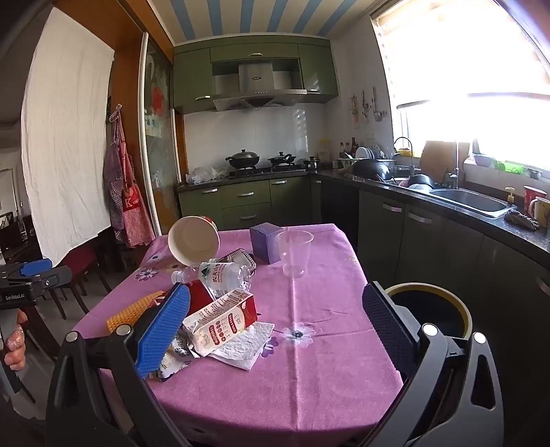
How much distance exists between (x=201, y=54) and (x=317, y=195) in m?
1.91

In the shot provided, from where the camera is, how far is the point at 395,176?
1230mm

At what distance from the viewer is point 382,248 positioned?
0.98 m

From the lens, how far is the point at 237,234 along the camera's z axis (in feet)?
2.15

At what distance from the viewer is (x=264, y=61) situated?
175.5 cm

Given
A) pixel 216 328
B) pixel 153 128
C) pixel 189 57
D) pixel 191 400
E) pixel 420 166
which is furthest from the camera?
pixel 189 57

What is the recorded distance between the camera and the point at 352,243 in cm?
131.2

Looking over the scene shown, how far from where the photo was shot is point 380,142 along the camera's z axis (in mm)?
1568

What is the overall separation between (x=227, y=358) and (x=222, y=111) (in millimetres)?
2453

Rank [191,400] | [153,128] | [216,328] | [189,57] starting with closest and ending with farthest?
[191,400] → [216,328] → [153,128] → [189,57]

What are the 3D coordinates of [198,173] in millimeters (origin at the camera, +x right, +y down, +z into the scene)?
(-773, -550, 2066)

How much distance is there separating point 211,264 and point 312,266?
0.726ft

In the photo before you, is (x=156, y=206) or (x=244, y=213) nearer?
(x=156, y=206)

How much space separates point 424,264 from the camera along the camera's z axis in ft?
2.21

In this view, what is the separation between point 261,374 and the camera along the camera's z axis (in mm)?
220

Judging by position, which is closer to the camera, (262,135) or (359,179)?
(359,179)

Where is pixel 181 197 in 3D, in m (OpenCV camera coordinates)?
(-0.849, -0.270, 1.846)

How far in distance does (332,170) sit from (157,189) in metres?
1.51

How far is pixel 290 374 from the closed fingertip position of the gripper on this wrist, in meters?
0.17

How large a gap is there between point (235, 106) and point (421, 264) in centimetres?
222.9

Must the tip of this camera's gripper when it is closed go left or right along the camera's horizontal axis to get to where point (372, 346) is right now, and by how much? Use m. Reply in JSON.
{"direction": "right", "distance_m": 0.137}

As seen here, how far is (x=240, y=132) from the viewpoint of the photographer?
7.289 ft

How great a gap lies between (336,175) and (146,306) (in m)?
1.51

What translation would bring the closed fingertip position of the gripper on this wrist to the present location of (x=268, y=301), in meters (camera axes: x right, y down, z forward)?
(-0.008, 0.098, 0.239)

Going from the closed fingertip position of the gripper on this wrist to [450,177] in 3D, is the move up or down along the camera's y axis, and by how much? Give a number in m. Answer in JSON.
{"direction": "up", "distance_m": 0.292}

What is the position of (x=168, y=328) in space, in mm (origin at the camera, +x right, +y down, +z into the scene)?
(-49, 48, 83)

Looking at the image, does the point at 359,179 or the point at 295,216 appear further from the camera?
the point at 295,216
